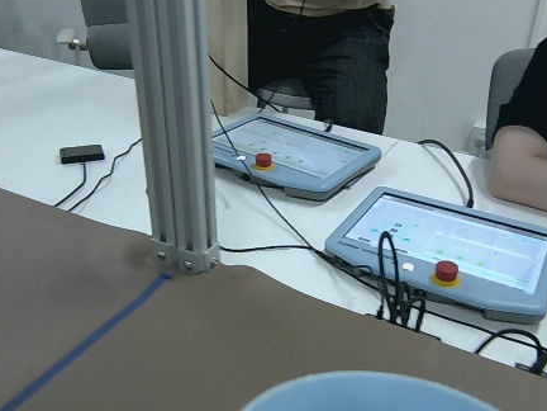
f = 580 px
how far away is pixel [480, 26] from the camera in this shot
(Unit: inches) 85.4 inches
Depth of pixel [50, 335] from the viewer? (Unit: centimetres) 52.2 centimetres
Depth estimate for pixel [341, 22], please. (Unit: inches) 59.1 inches
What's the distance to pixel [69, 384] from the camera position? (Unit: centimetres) 47.2 centimetres
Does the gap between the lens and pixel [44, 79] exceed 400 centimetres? no
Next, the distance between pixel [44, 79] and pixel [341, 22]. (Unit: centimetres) 74.9 centimetres
